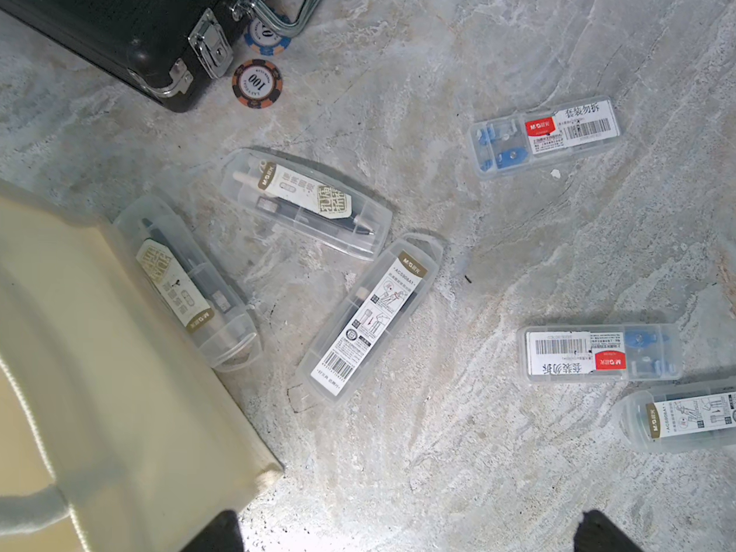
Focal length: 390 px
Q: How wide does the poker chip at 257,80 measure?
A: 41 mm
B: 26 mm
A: A
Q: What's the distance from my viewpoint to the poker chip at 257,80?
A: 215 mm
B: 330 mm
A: B
